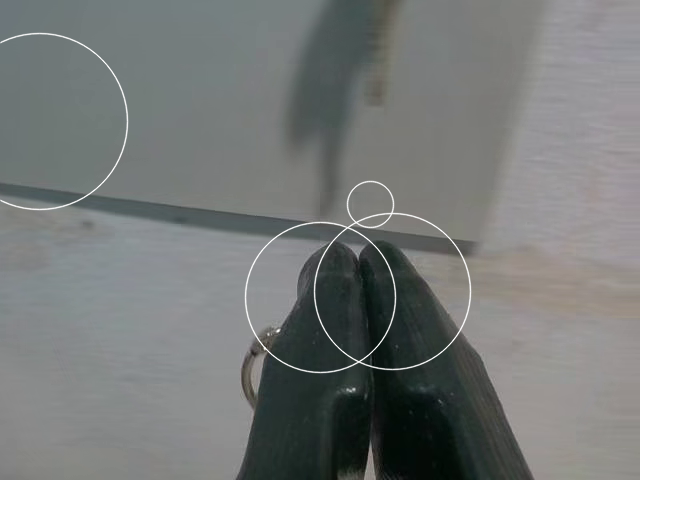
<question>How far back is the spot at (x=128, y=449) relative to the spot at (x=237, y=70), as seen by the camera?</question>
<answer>12.5 cm</answer>
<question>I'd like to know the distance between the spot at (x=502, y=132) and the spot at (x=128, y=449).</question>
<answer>32.3 cm</answer>
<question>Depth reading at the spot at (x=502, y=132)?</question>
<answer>17.0 cm</answer>
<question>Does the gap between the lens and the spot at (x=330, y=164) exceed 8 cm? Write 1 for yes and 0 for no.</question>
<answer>1</answer>
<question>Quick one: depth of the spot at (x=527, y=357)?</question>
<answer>21.5 cm</answer>
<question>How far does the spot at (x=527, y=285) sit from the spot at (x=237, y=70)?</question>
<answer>17.0 cm</answer>
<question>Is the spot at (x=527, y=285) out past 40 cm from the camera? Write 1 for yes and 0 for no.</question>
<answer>0</answer>
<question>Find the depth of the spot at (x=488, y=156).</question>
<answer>17.4 cm</answer>
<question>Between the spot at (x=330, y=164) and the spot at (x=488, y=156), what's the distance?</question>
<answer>6.9 cm</answer>
